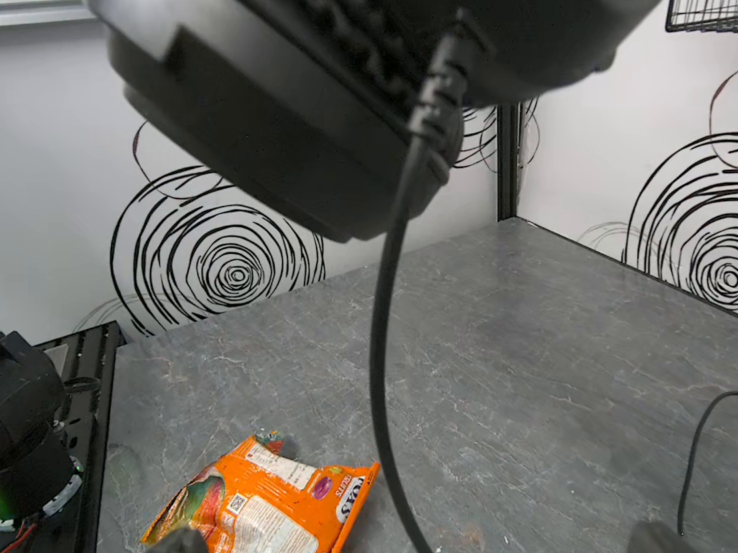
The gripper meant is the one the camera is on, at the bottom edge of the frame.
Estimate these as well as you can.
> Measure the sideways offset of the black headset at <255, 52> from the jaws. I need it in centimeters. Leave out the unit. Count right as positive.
-3.0
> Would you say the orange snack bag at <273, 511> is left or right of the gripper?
left
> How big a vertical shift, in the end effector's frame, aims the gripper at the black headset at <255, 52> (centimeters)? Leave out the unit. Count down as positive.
-8.7
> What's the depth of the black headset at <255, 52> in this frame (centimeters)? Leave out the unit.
8.7
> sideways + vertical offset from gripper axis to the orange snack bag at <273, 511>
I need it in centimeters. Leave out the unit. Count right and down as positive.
[-10.3, 19.9]
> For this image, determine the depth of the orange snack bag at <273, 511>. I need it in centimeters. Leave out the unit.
33.1
